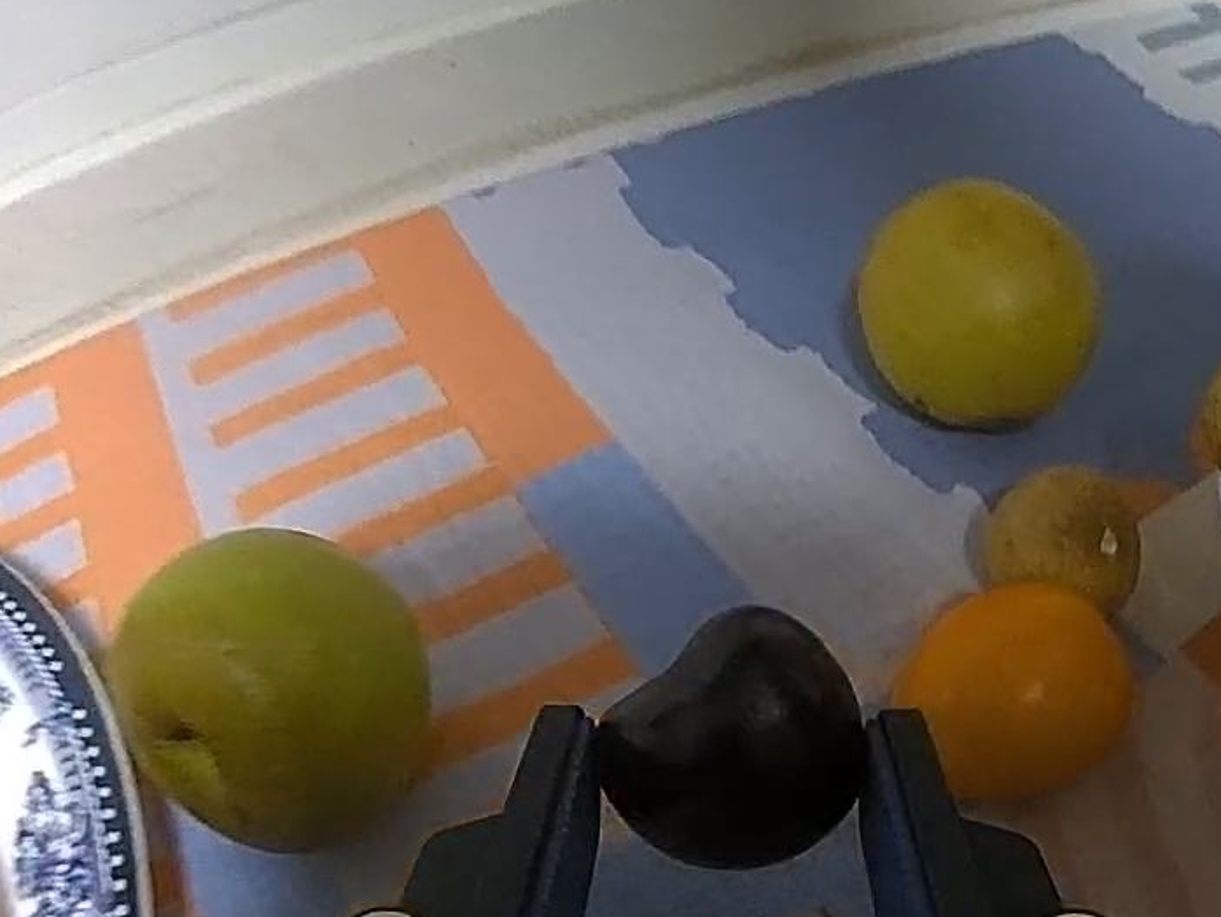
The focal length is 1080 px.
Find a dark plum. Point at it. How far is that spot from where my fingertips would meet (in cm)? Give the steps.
Where the fingertips would meet: pixel (723, 746), depth ≈ 13.1 cm
Dark plum: pixel (730, 763), depth ≈ 11.2 cm
Ahead = object depth − fingertip depth = 11.2 − 13.1 = -1.9 cm
Right of the fingertips ≈ 0.1 cm
Down from the fingertips ≈ -0.3 cm
Distance = √(ahead² + right² + down²) = √((-1.9)² + 0.1² + (-0.3)²) = 1.9 cm
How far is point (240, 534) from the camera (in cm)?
14.7
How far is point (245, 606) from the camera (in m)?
0.137
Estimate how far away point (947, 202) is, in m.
0.203
